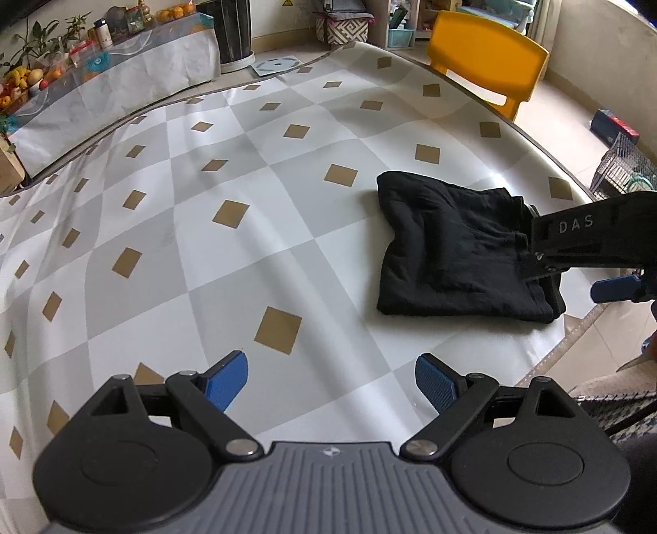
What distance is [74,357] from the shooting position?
0.297 meters

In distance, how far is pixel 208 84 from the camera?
124.9 centimetres

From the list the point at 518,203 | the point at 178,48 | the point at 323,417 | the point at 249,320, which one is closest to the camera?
the point at 323,417

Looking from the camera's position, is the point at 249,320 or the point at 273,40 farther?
the point at 273,40

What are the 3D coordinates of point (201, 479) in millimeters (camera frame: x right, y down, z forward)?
(-25, 38, 47)

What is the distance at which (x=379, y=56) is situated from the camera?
0.668 m

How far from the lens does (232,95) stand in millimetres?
710

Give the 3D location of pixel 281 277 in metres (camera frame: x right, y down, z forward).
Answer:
(-0.057, -0.009, 0.353)

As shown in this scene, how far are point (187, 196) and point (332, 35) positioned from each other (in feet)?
5.242

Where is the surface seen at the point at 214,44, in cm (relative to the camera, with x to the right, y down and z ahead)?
(-58.6, -121.9, 110.8)

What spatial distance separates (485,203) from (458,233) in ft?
0.297

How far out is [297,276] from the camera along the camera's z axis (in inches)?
13.98

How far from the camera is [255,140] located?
1.812 ft

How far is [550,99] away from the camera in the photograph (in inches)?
53.52

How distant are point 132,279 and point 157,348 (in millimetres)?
116

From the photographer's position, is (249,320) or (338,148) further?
(338,148)

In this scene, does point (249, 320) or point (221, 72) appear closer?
point (249, 320)

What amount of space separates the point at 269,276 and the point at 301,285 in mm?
40

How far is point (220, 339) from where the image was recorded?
317 millimetres

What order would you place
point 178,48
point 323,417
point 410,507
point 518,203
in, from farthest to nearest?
point 178,48 → point 518,203 → point 323,417 → point 410,507

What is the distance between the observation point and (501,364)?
298 millimetres

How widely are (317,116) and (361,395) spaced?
542 millimetres
